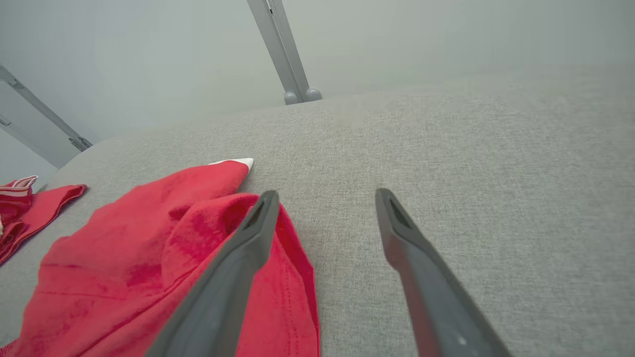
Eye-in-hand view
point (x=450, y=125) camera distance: 10 in
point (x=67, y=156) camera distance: 42 in
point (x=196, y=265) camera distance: 7 in
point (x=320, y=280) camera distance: 7 in
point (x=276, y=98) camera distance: 28 in
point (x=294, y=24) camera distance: 21 in
